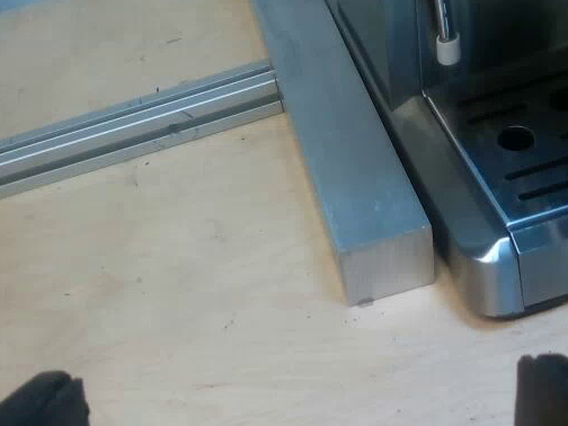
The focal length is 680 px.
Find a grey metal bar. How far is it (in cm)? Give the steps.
Location: (358, 182)
Endpoints: (296, 138), (377, 112)
Apparent size = √((377 - 296)² + (138 - 112)²) = 85 px
Real size ≈ 5.1 cm
Distance = focal length · real size / apparent size = 680 · 5.1 / 85 = 40.8 cm
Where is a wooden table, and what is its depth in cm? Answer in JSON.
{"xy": [189, 339], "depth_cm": 39.4}
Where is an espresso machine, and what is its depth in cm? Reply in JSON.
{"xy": [539, 193], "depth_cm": 34.2}
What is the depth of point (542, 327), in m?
0.359
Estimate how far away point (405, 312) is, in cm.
37.7
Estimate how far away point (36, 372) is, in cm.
40.2
